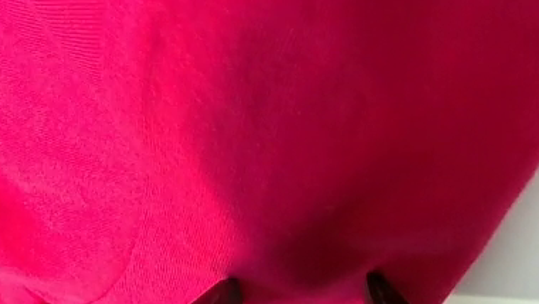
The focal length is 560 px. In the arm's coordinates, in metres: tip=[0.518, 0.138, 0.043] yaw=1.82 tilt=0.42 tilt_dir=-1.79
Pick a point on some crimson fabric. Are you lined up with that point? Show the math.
Crimson fabric: at (153, 83)
Where the gripper would land: (302, 286)
Offset right in the picture ~ -0.029 m
Offset up in the picture ~ 0.057 m
Picture right, in the arm's axes = (cos(yaw), sin(yaw)) = (cos(1.82), sin(1.82)) = (-0.247, 0.969)
Picture up, in the arm's axes = (-sin(yaw), cos(yaw)) = (-0.969, -0.247)
Move = offset right * picture right + offset up * picture up = -0.029 * (-0.247, 0.969) + 0.057 * (-0.969, -0.247) = (-0.048, -0.042) m
New position = tip + move = (0.518, 0.138) + (-0.048, -0.042) = (0.470, 0.096) m
Length of the move = sqrt((-0.048)**2 + (-0.042)**2) = 0.064 m
Lined up (within 0.02 m)? 0.064 >= 0.02, so no
